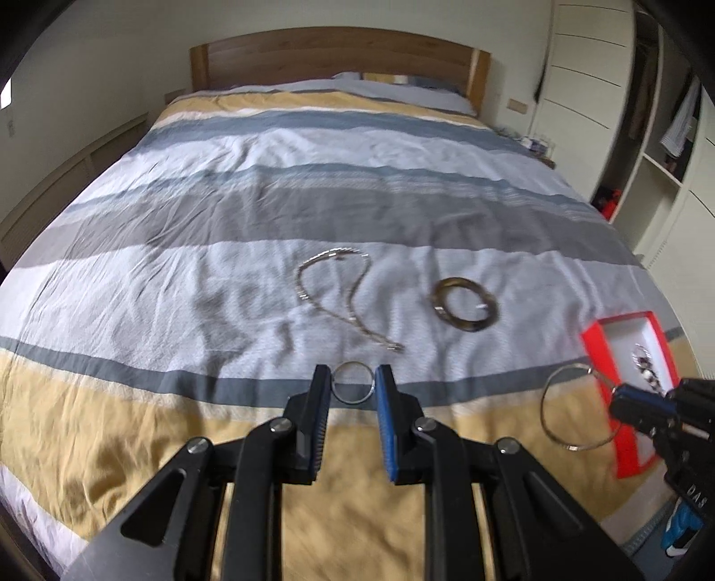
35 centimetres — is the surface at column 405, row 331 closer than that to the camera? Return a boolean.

True

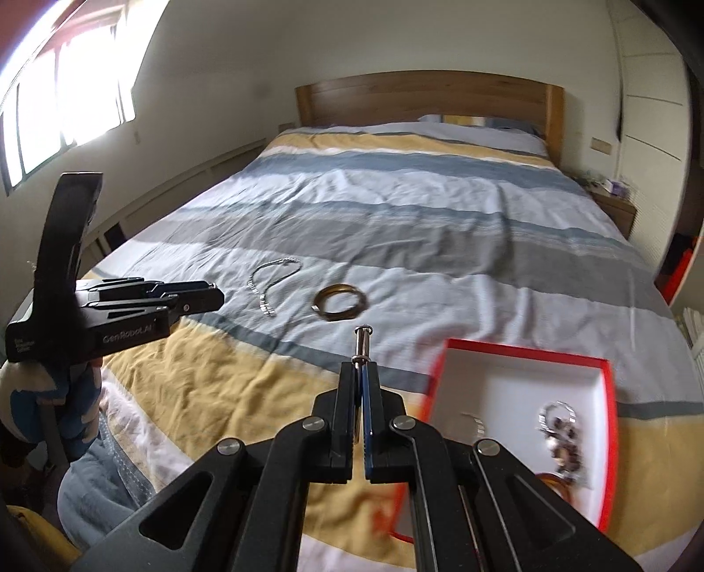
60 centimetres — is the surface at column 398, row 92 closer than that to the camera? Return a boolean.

False

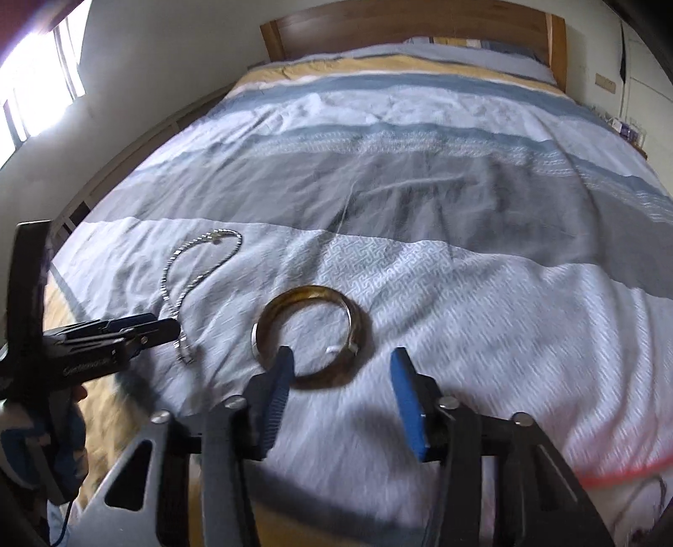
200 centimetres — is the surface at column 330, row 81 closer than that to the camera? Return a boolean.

True

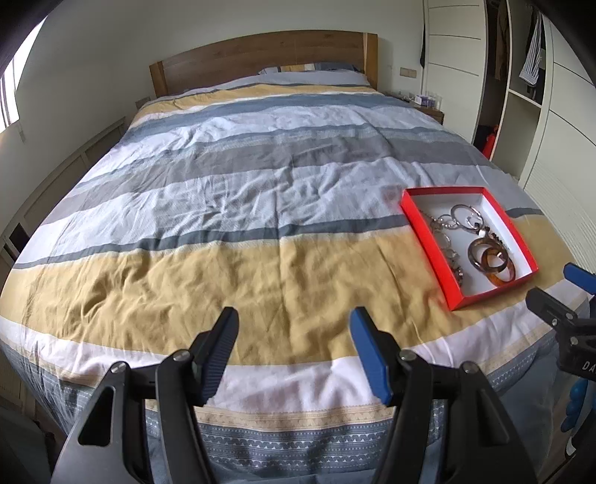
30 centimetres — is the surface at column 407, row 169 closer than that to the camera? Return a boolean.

False

